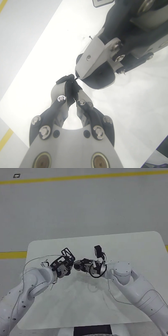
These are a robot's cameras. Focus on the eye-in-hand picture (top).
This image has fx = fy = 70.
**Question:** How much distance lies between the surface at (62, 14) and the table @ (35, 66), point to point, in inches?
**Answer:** Straight line: 10.3 inches.

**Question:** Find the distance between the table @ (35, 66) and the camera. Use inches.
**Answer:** Looks like 11.6 inches.

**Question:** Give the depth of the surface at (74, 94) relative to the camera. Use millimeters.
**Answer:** I'd say 120 millimeters.

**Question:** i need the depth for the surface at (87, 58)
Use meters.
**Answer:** It's roughly 0.076 meters from the lens.

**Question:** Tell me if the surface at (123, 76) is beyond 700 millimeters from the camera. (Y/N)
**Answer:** N

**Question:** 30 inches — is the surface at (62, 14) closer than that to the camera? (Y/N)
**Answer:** Y

